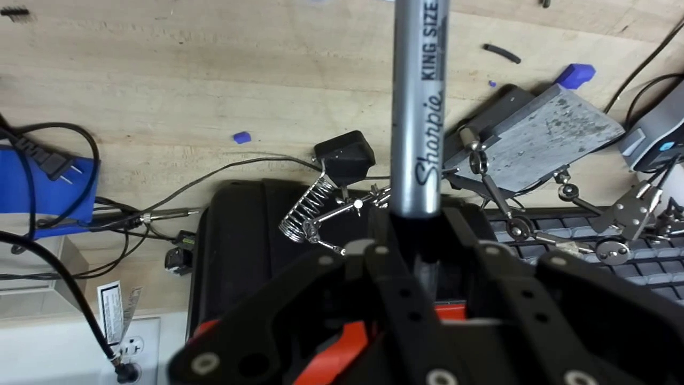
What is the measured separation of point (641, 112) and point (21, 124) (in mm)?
651

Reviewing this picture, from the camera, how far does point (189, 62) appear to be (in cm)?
30.7

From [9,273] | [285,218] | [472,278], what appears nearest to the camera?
[472,278]

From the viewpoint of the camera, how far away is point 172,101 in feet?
1.113

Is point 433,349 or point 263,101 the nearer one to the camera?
point 433,349

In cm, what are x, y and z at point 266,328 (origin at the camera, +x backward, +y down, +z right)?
(-9.1, 3.1, -1.8)

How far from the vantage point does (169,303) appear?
618 mm

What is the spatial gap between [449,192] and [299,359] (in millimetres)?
512

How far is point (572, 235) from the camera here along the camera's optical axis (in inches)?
27.81

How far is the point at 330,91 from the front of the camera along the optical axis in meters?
0.360

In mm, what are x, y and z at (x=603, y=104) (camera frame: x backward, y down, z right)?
(-453, -103, 299)

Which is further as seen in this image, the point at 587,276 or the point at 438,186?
the point at 438,186

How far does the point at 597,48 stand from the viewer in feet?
1.214

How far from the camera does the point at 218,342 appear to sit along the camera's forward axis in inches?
3.41

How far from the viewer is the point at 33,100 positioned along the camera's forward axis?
31.5 cm

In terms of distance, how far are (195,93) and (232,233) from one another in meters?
0.149

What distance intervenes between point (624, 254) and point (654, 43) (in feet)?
0.682
